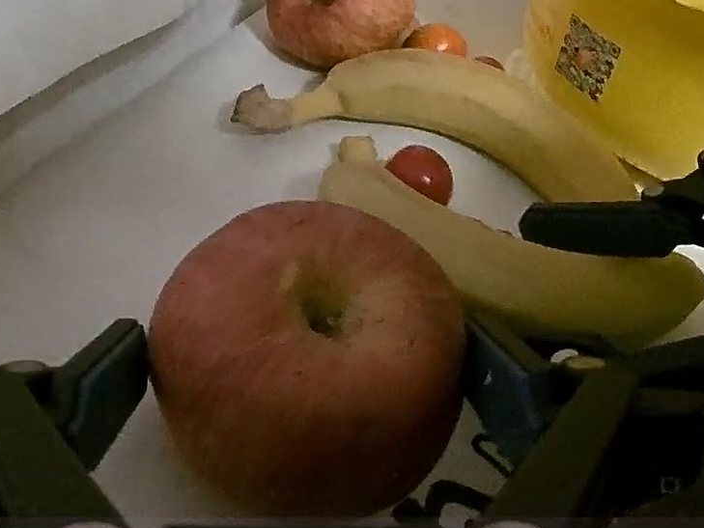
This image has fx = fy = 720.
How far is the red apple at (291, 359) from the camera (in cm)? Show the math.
True size ≈ 6.1 cm
Endpoints: (150, 359), (462, 359)
Size in pixels = 462 − 150 = 312 px
Depth = focal length × true size / size in pixels = 720 × 6.1 / 312 = 14.1 cm
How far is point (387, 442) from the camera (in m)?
0.122
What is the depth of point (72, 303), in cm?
18.7
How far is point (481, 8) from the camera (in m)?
0.459
